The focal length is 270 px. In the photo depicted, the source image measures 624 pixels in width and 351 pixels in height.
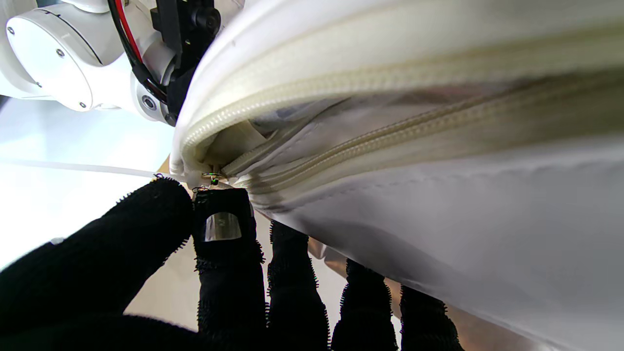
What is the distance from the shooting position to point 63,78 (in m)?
0.21

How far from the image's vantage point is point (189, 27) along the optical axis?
17.7 centimetres

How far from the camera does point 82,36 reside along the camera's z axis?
0.625 ft

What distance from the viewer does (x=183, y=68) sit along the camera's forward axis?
196 millimetres

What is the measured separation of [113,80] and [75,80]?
34 millimetres

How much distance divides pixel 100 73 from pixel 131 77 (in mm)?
25

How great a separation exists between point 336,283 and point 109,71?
1.601 ft

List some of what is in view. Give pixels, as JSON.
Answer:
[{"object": "cream zipper", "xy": [370, 72]}, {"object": "bag", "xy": [438, 195]}]

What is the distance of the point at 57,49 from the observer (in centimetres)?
18.8

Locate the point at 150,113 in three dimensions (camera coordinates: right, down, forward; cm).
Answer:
(-12.6, -5.8, 21.6)

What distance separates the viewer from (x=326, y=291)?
528 millimetres

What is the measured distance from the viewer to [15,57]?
8.35 inches

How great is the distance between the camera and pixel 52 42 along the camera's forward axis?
185 mm

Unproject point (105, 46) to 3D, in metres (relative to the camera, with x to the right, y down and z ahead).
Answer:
(-0.150, -0.103, 0.197)

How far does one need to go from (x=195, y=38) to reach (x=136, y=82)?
57 millimetres
